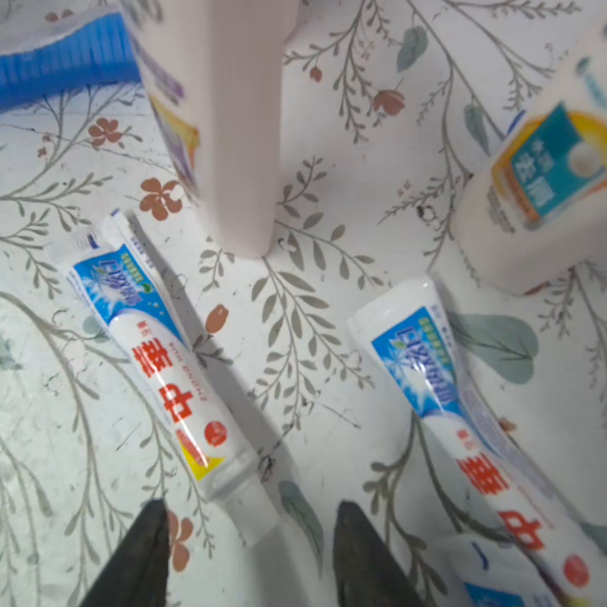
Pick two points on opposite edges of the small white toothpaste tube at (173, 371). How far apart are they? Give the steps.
True size ≈ 10.7 cm
Opposite edges: (84, 230), (273, 527)
Apparent size = √((273 − 84)² + (527 − 230)²) = 352 px
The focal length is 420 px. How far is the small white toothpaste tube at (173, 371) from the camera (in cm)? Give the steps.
Distance from the camera = focal length × true size / apparent size = 420 × 10.7 / 352 = 12.8 cm
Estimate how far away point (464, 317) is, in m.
0.138
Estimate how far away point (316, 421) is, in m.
0.131
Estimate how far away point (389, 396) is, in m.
0.132
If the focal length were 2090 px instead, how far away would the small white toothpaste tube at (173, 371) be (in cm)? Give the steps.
Distance from the camera = focal length × true size / apparent size = 2090 × 10.7 / 352 = 63.5 cm
